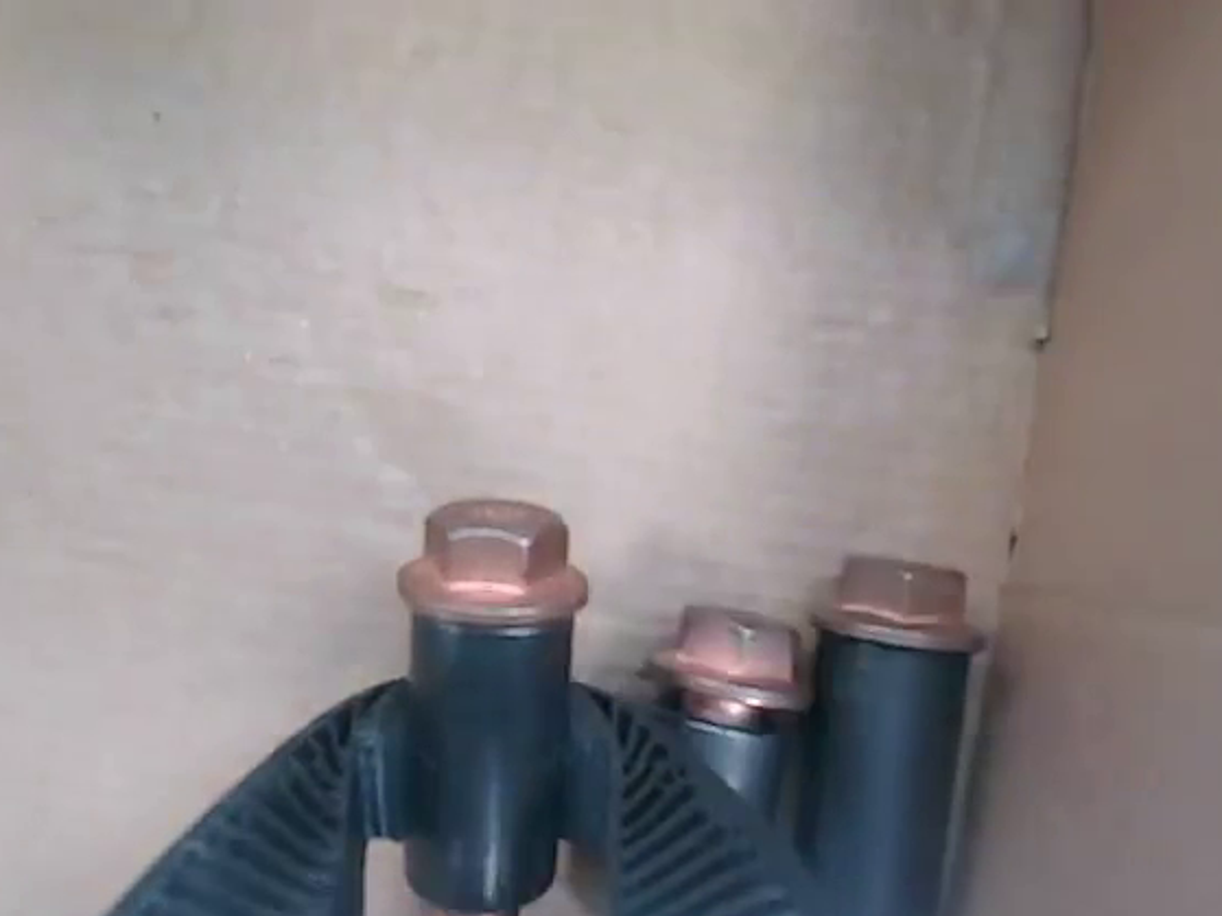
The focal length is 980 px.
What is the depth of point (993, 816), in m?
0.14
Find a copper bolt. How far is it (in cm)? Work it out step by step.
Position in the image: (890, 602)
Endpoints: (898, 643), (910, 563)
Span in pixels = sqrt((910 - 898)**2 + (643 - 563)**2) = 81 px
Real span ~ 1.1 cm
Distance = focal length * real span / span in pixels = 980 * 1.1 / 81 = 13.3 cm
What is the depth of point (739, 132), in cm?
14.5
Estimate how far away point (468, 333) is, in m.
0.15
